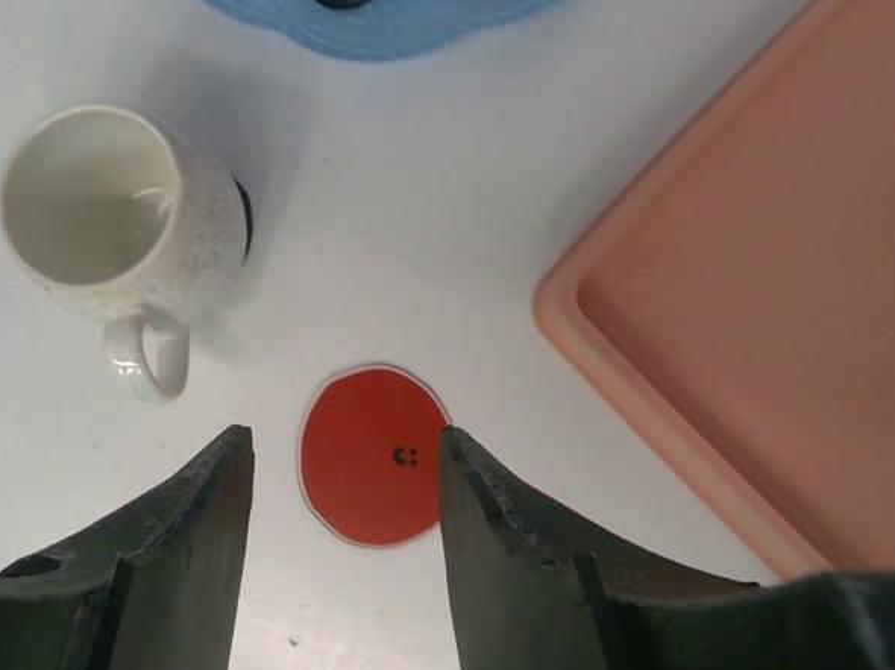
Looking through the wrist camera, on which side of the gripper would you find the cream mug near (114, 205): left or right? Left
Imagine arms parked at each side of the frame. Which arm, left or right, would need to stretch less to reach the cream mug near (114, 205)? Left
